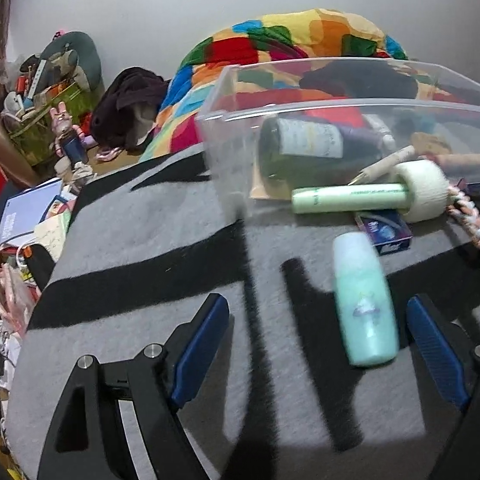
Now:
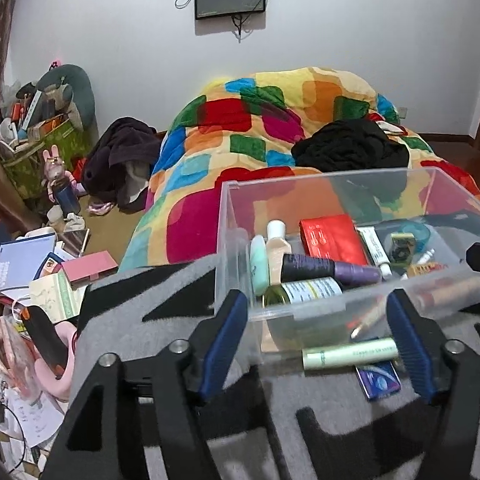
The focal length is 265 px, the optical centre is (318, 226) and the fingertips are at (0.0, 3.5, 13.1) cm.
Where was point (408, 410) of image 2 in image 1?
[422, 268]
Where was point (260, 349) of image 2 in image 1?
[248, 196]
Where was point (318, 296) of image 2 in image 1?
[314, 135]
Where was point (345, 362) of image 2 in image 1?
[342, 203]
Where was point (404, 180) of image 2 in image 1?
[411, 83]
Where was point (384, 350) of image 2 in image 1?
[389, 192]
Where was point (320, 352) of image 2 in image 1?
[313, 190]
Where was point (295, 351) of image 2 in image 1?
[287, 200]
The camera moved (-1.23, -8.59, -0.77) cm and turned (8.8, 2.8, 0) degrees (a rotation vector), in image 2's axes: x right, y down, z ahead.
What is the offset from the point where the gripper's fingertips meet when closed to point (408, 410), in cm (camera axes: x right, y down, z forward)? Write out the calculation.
In image 1: (422, 268)
Lens distortion: too large to triangulate
Depth ~ 14.9 cm
Right of the camera ~ 6.5 cm
Down from the camera ~ 13.3 cm
From the fingertips = (right, down, depth) - fingertips = (6.5, 13.3, 14.9) - (0.0, 3.5, 13.1) = (6.5, 9.8, 1.8) cm
Between the fingers? no
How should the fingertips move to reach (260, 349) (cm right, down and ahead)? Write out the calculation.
In image 1: (248, 196)
Lens distortion: too large to triangulate
Depth ~ 16.2 cm
Right of the camera ~ -3.9 cm
Down from the camera ~ 8.3 cm
From the fingertips = (right, down, depth) - fingertips = (-3.9, 8.3, 16.2) - (0.0, 3.5, 13.1) = (-3.9, 4.8, 3.1) cm
Between the fingers? no
